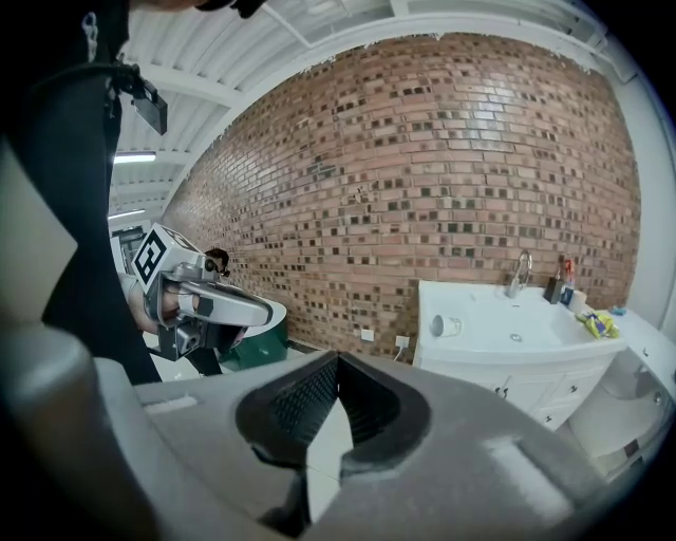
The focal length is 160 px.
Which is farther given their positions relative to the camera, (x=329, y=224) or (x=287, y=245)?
(x=287, y=245)

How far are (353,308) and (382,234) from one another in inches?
21.16

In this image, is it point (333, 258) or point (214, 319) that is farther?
point (333, 258)

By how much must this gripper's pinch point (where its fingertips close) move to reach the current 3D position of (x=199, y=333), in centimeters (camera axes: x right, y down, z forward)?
(-18.1, 3.1, 6.1)

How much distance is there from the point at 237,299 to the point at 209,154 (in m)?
2.498

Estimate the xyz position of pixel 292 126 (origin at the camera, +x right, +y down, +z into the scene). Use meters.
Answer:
(-0.340, -1.056, 0.906)

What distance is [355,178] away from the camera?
33.33 inches

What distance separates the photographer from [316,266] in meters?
1.137

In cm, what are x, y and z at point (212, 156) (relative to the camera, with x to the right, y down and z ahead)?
(-154.1, -140.1, 140.8)

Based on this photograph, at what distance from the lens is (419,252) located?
809mm

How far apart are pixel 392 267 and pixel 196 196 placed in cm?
277.9

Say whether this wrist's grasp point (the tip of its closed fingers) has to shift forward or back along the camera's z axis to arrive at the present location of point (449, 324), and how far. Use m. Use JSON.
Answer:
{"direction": "forward", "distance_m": 0.327}

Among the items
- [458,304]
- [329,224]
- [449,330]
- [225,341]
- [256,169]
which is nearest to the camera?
[225,341]

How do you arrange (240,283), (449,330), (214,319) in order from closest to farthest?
(214,319) < (449,330) < (240,283)

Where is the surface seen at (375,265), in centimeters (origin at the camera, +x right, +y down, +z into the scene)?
(22.0, -3.3, 94.4)

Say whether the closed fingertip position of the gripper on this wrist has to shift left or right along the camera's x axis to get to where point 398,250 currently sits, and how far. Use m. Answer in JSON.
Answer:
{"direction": "right", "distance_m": 0.341}

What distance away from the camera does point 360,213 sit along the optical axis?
2.937 ft

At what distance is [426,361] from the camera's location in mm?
455

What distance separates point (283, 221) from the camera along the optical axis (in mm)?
1159

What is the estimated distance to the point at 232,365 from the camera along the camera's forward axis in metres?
1.112

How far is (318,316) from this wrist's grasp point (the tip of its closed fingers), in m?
1.210

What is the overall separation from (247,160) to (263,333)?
58.54 inches

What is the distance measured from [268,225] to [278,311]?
0.721m

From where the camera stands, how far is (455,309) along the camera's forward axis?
61.9 cm

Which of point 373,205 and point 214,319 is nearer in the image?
point 214,319

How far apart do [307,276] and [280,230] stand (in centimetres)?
42.1

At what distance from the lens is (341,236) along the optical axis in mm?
986
